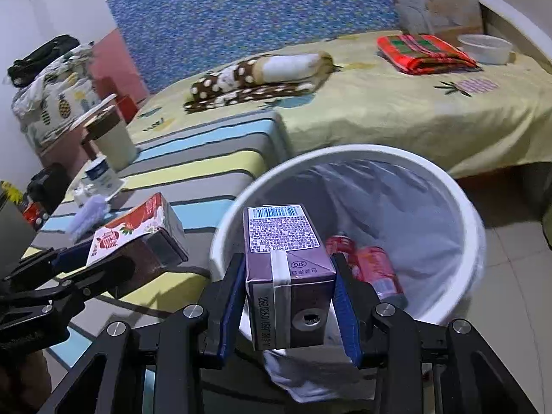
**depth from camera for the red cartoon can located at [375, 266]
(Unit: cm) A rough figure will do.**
approx. 28 cm

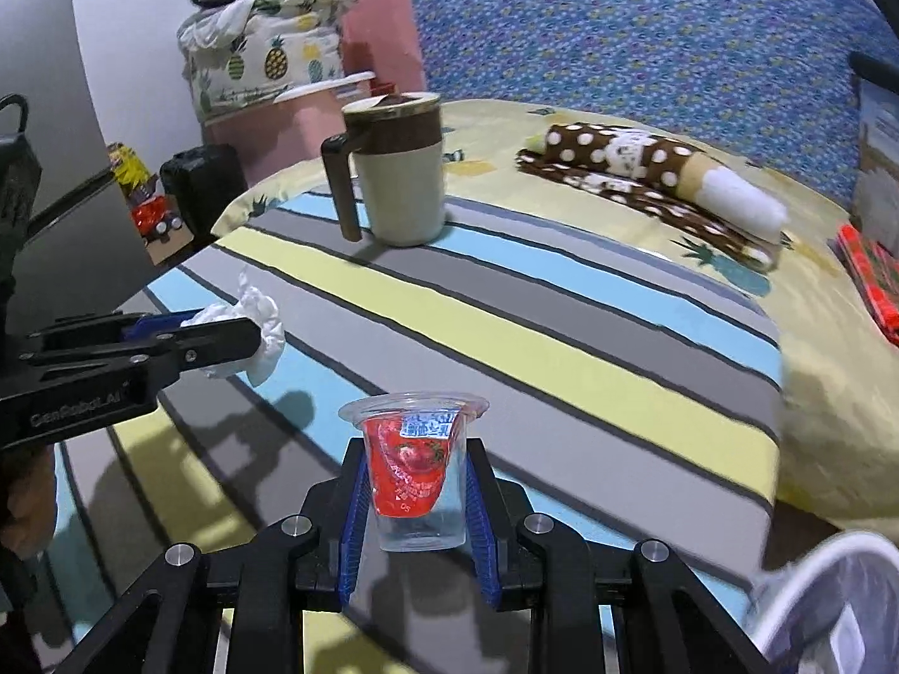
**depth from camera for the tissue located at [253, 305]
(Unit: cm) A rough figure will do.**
approx. 18 cm

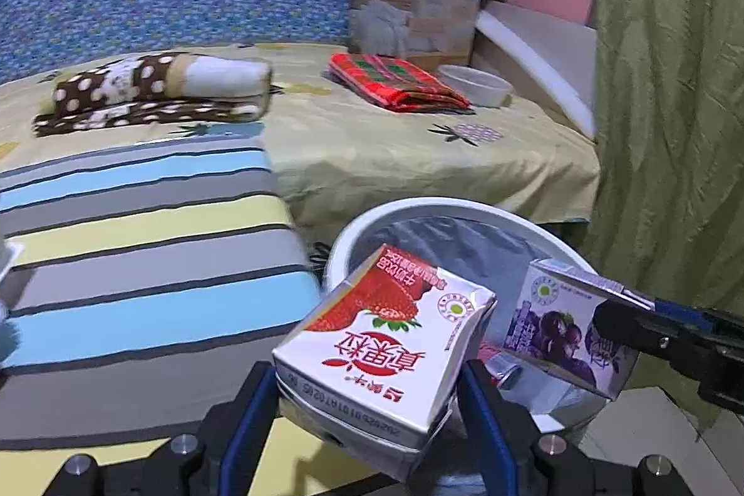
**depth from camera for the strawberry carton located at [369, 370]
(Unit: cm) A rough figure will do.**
approx. 11 cm

